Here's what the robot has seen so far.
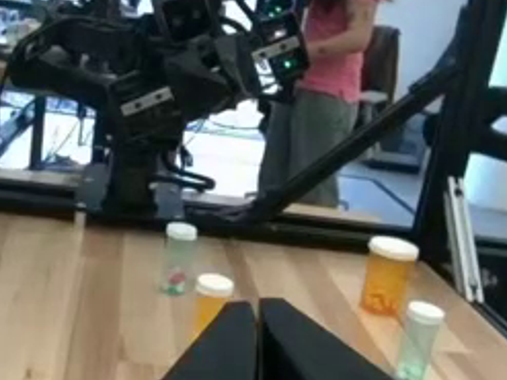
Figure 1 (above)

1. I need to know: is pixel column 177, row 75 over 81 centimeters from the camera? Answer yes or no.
No
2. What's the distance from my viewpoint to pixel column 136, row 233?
73.6 centimeters
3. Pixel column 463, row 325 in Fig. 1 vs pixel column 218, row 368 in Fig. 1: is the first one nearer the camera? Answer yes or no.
No
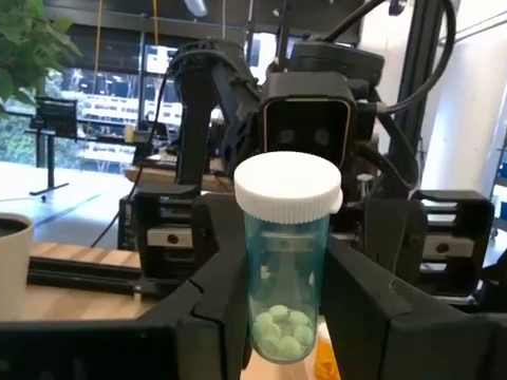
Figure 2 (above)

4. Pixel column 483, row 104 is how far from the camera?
367.9 centimeters
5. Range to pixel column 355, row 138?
19.5 centimeters
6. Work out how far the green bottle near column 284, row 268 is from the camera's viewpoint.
8.6 centimeters
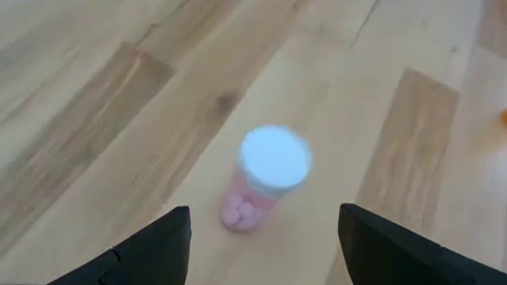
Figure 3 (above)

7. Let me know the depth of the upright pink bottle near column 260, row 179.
12.0 centimeters
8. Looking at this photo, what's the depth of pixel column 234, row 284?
15.4 centimeters
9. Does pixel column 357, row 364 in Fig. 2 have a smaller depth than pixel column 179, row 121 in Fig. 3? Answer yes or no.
Yes
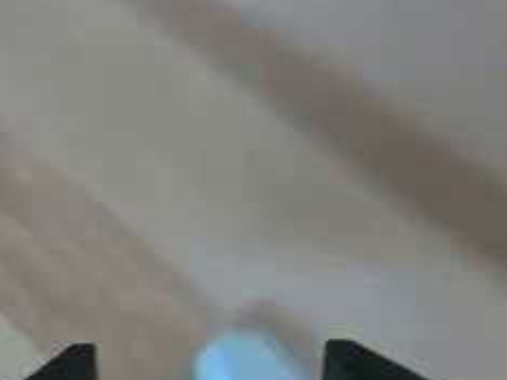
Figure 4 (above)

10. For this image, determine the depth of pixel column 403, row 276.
15.4 centimeters
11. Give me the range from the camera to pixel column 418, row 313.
15.4 centimeters
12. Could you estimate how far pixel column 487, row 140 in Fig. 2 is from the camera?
372.3 centimeters
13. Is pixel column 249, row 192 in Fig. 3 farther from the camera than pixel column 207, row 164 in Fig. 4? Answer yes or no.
No
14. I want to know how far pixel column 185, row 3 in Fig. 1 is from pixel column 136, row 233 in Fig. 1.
26.1 centimeters
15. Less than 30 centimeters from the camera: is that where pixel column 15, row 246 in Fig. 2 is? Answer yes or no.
No
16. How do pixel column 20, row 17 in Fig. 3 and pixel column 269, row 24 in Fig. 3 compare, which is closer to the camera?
Pixel column 20, row 17 in Fig. 3
